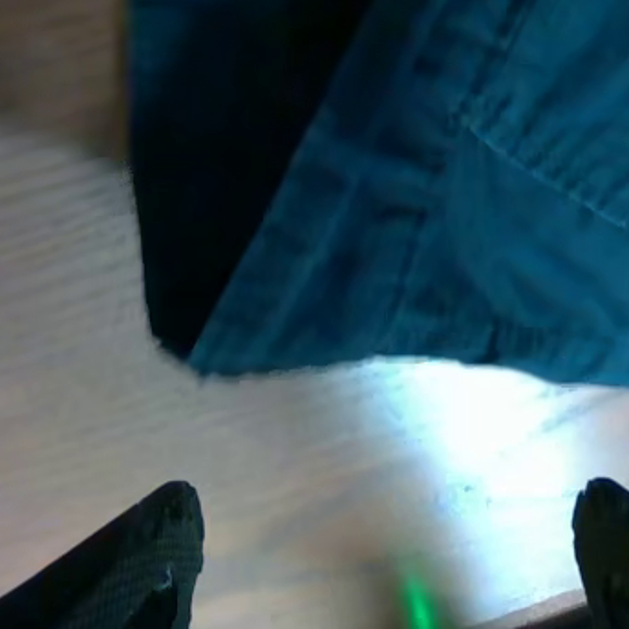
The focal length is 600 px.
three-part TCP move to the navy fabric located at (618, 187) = 57 millimeters to the right / 33 millimeters up / 73 millimeters forward
